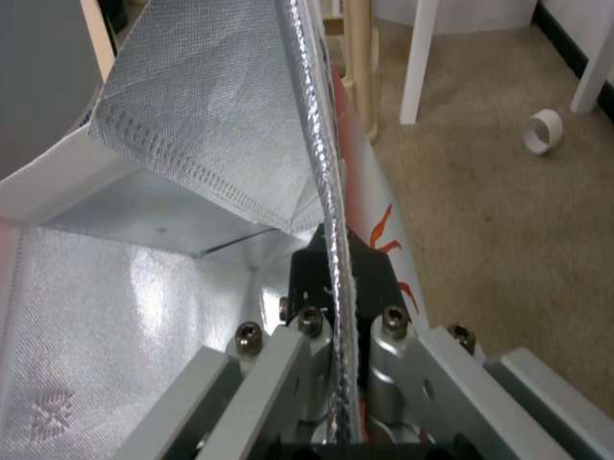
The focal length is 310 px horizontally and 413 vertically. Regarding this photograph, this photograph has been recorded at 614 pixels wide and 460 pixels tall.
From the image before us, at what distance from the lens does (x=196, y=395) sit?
0.071m

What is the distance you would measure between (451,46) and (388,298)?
4.234ft

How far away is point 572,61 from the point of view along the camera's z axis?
3.328ft

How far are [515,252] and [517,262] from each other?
2.3cm

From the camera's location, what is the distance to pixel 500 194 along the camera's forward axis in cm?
78.8

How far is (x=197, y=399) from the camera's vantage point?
7.0 cm

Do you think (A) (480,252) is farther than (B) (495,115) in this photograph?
No

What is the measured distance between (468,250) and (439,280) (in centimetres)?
10.0

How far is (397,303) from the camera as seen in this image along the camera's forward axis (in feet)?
0.343

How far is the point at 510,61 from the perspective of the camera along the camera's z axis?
1073mm

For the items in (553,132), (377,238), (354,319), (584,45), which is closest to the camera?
(354,319)

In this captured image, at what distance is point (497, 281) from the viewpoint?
66.7 cm

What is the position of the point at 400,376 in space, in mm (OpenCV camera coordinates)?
(26, 31, 89)

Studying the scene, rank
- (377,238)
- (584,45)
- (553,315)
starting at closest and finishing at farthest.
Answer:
(377,238)
(553,315)
(584,45)

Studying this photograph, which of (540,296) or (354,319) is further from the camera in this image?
(540,296)

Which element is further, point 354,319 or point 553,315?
point 553,315

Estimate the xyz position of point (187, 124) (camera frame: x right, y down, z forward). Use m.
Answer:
(-0.057, -0.039, 0.149)

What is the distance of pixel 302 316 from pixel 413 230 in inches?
27.71

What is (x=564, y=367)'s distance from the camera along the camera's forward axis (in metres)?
0.566

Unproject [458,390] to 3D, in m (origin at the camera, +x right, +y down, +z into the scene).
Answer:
(0.033, 0.026, 0.069)

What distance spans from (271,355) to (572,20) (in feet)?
4.566

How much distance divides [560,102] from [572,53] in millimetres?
193

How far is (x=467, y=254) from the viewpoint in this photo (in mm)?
708
